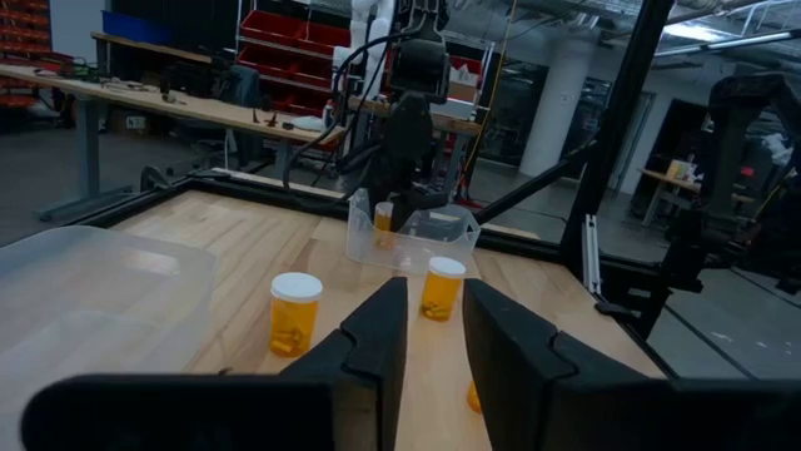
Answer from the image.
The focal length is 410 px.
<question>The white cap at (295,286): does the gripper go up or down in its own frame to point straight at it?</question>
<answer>Down</answer>
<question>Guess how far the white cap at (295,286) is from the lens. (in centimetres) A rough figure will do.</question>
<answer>37 cm</answer>
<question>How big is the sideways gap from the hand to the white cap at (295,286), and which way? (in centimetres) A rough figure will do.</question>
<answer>Left 11 cm</answer>
